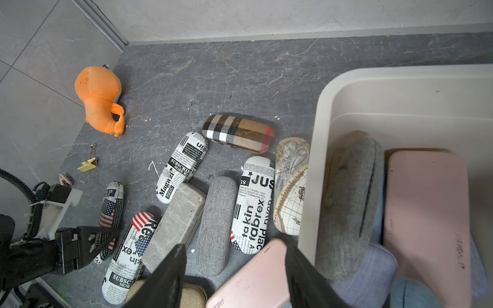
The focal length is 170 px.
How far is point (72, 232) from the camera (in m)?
0.30
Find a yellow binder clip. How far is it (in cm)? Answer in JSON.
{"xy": [89, 164], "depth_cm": 48.8}
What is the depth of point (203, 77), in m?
0.48
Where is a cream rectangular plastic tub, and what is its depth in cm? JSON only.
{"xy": [425, 107], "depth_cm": 17.7}
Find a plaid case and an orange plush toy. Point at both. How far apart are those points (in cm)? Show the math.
Plaid case: at (247, 135), depth ≈ 34.2 cm
Orange plush toy: at (98, 85), depth ≈ 49.5 cm
Difference across the image ≈ 44.4 cm
Depth difference = 49.5 − 34.2 = 15.3 cm
Distance = √(difference across the image² + depth difference²) = √(44.4² + 15.3²) = 47.0 cm
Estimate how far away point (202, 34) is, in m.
0.54
